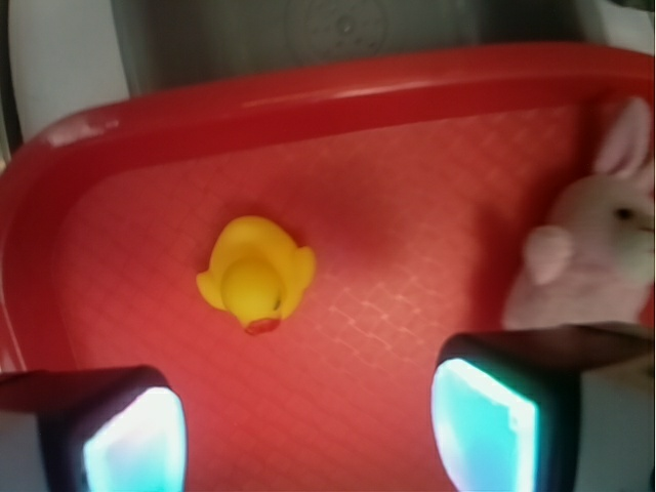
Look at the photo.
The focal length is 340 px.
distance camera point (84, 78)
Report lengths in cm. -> around 11.6 cm
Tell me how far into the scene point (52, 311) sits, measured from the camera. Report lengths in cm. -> around 12.1 cm
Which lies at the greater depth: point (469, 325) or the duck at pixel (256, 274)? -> point (469, 325)
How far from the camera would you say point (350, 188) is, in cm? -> around 12.1 cm
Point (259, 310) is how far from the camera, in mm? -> around 104 mm
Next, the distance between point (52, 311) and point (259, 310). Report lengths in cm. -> around 8.4 cm
